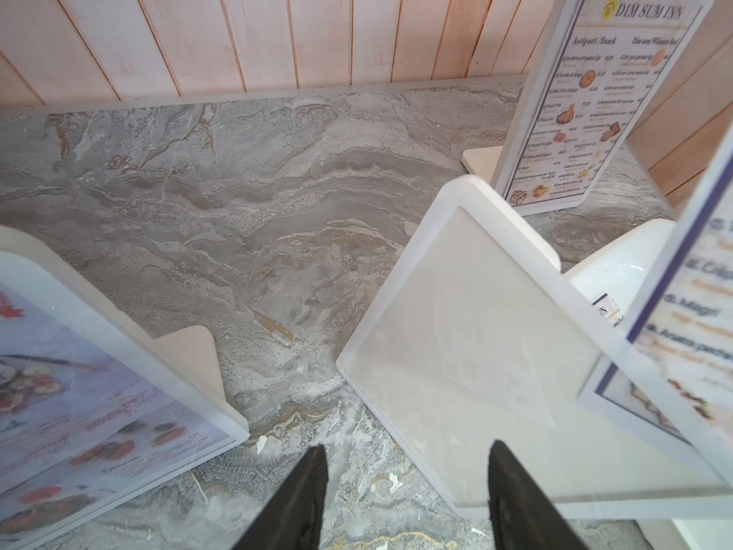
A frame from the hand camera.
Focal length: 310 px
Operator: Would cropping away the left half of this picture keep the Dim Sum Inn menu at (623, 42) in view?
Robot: yes
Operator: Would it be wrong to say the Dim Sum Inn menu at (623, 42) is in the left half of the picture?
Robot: yes
